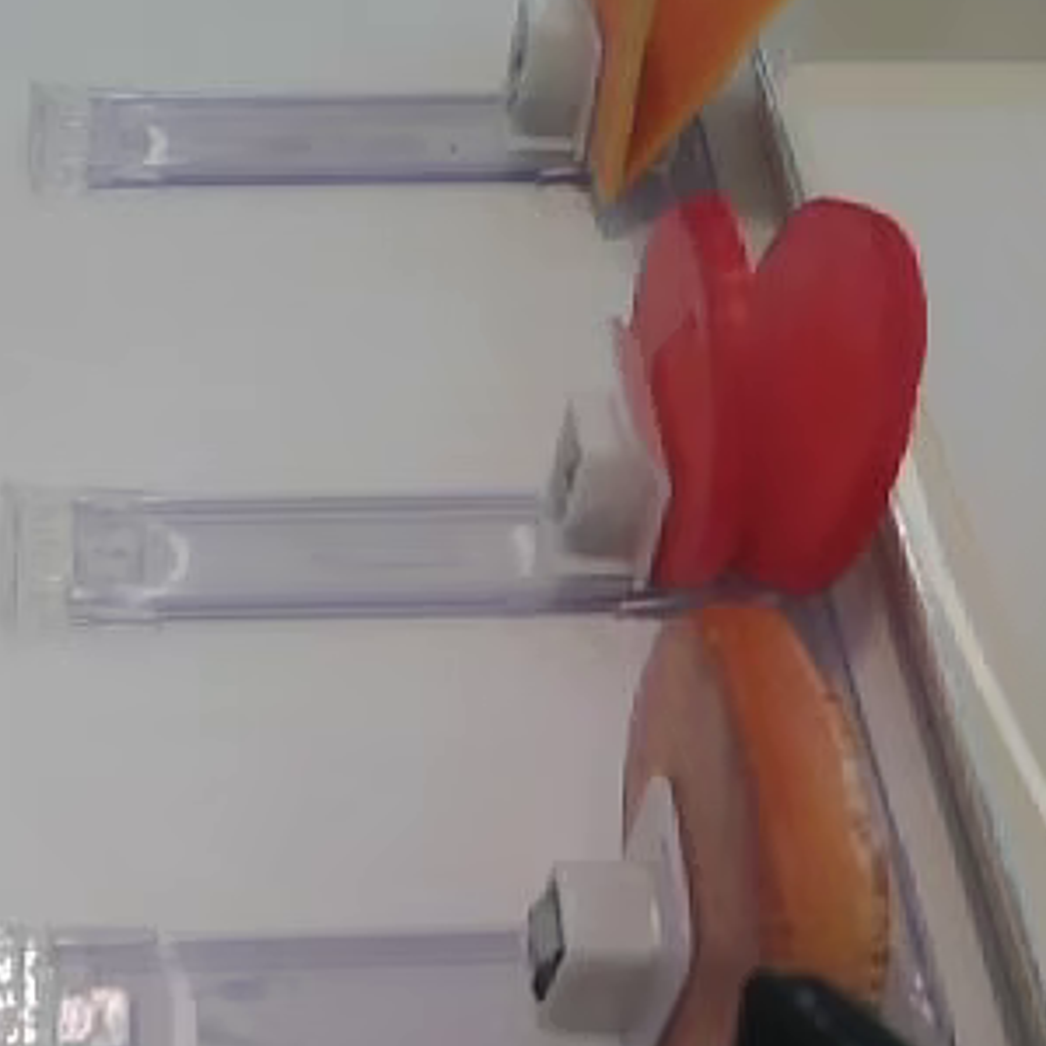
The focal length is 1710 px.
The longest side of the tomato slice at [837, 320] is approximately 7.7 cm.
In reality, the tomato slice at [837, 320] is 3.1 cm wide.
The depth of the tomato slice at [837, 320] is 33.6 cm.
